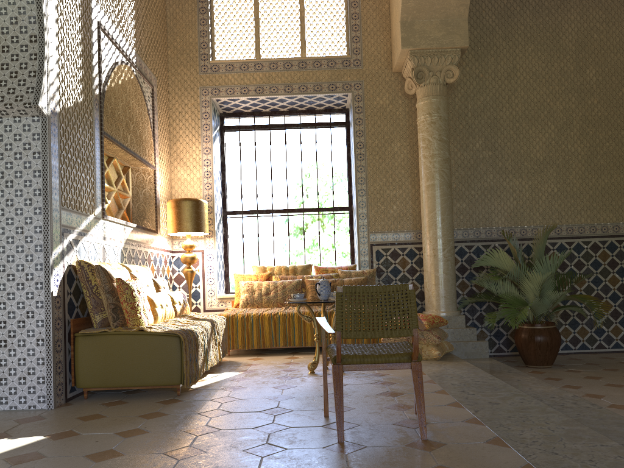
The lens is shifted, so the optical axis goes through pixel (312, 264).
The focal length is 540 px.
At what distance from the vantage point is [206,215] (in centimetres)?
985

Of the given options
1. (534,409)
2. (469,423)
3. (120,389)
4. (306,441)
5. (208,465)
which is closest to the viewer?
(208,465)

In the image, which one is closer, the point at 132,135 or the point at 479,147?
the point at 132,135

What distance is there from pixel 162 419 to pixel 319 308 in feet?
15.8

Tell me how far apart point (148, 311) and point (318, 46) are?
7130 mm

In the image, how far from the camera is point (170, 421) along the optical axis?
4.99 m

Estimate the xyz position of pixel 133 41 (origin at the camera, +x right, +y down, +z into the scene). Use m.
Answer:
(-2.89, -3.60, 8.75)

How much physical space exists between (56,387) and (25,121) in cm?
286

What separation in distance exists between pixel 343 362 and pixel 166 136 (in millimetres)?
7657

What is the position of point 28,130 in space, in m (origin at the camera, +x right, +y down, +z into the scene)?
(-3.01, -1.42, 5.73)

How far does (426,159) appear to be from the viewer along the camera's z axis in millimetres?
9867

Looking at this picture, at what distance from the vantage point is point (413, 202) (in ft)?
35.1

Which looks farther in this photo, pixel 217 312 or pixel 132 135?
pixel 217 312

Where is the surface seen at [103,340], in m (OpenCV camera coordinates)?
(-2.33, 0.86, 6.03)

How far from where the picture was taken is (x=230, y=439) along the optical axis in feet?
14.2

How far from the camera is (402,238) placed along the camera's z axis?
35.0ft

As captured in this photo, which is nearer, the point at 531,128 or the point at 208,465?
the point at 208,465

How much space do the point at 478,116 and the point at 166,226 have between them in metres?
6.51

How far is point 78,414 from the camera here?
5.42m

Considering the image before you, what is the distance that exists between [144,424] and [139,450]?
77cm

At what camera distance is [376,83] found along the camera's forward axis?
10.8m

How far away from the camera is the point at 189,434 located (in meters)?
4.53

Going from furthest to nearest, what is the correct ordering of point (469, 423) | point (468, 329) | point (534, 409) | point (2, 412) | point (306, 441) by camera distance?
point (468, 329) → point (2, 412) → point (534, 409) → point (469, 423) → point (306, 441)
